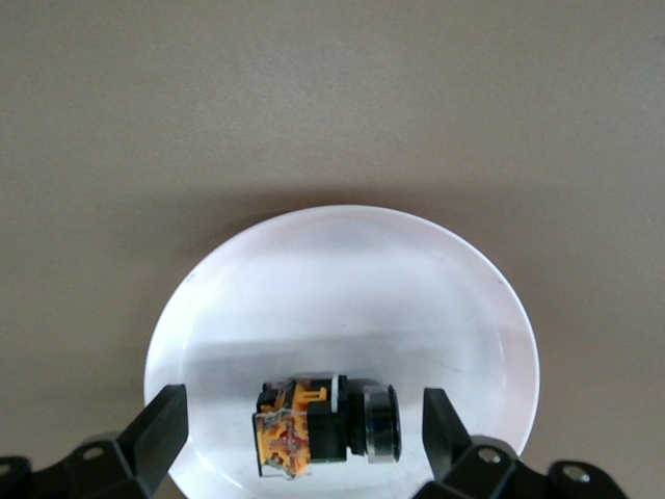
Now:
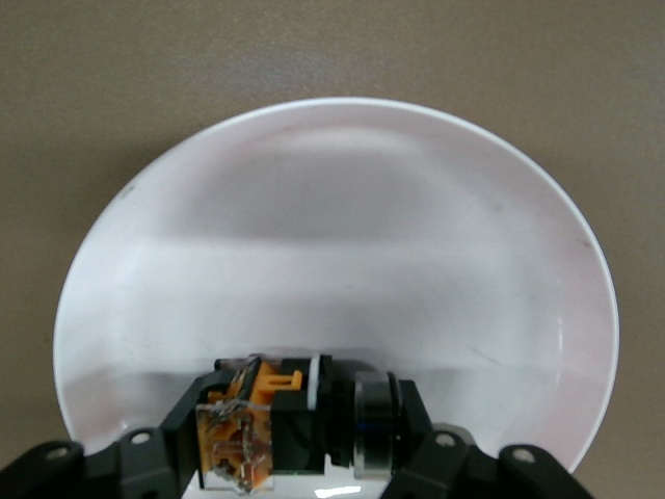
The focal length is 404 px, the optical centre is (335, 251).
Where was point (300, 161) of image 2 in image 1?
[300, 243]
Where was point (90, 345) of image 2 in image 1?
[165, 382]
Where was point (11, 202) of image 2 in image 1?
[108, 287]
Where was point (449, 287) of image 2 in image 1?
[416, 319]
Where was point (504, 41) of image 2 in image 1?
[431, 149]
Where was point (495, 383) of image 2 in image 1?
[460, 387]
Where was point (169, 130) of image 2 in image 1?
[210, 230]
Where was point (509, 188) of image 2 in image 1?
[444, 249]
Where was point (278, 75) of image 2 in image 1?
[280, 188]
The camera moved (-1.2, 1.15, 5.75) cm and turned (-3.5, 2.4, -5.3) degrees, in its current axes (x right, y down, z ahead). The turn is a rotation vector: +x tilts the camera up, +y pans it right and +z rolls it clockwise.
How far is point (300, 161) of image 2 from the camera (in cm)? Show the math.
Same point in image 1: (300, 243)
Lens distortion: small
With the camera's turn undone = (300, 243) rotated by (3.5, -2.4, 5.3) degrees = (285, 214)
Shift in y = 214 - 161 = 53 px
Pixels from centre = 214 - 251 = -37 px
Depth = (focal length * move down - pixels from centre * move ahead) / shift = (404 * 1.15 - (-37) * 5.75) / 53 = (464.6 - (-212.75)) / 53 = 677.35 / 53 = 12.8 cm
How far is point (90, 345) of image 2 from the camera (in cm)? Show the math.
Same point in image 1: (165, 382)
Lens distortion: small
With the camera's turn undone = (165, 382) rotated by (3.5, -2.4, 5.3) degrees = (137, 341)
Shift in x = 137 - 90 = 47 px
Pixels from centre = 137 - 335 = -198 px
Depth = (focal length * move right - pixels from centre * move ahead) / shift = (404 * (-1.2) - (-198) * 5.75) / 47 = (-484.8 - (-1138.5)) / 47 = 653.7 / 47 = 13.9 cm
